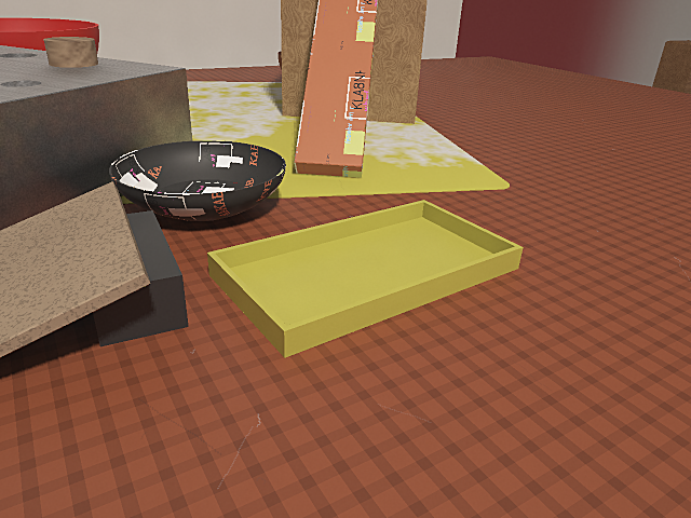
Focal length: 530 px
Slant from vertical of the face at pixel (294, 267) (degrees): 90
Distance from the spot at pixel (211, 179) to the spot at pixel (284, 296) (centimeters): 15.0
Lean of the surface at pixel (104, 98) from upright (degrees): 0
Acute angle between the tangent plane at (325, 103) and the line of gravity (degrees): 50
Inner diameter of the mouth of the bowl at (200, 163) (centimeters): 9.9
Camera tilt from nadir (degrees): 62
